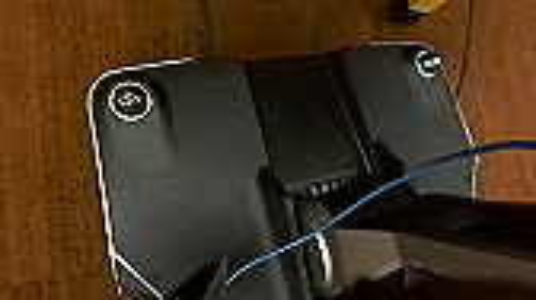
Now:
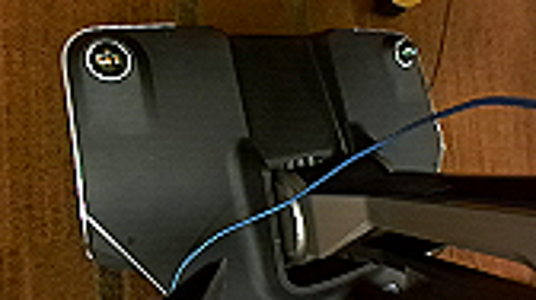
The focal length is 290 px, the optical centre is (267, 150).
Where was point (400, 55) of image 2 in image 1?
[422, 68]
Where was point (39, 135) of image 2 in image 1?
[72, 169]
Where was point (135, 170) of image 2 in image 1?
[159, 206]
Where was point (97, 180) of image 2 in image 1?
[123, 218]
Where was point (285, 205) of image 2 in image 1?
[310, 237]
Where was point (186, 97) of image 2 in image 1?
[205, 130]
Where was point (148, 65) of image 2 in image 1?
[167, 101]
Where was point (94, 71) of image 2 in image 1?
[117, 113]
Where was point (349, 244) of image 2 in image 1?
[378, 280]
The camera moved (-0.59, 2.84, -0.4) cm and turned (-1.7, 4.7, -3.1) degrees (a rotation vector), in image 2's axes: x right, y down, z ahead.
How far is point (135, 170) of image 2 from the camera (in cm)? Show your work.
In image 1: (159, 206)
Lens distortion: small
Without the rotation = (159, 206) rotated by (1.7, -4.7, 3.1) degrees = (129, 192)
Shift in y = 192 - 170 = 22 px
Pixels from centre = 192 - 150 = 42 px
Depth = (focal length × move down - pixels from centre × move ahead) / shift = (290 × 2.84 - 42 × (-0.4)) / 22 = (823.6 - (-16.8)) / 22 = 840.4 / 22 = 38.2 cm
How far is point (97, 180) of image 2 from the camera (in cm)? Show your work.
In image 1: (123, 218)
Lens distortion: small
Without the rotation = (123, 218) rotated by (1.7, -4.7, 3.1) degrees = (90, 203)
Shift in y = 203 - 180 = 23 px
Pixels from centre = 203 - 150 = 53 px
Depth = (focal length × move down - pixels from centre × move ahead) / shift = (290 × 2.84 - 53 × (-0.4)) / 23 = (823.6 - (-21.2)) / 23 = 844.8 / 23 = 36.7 cm
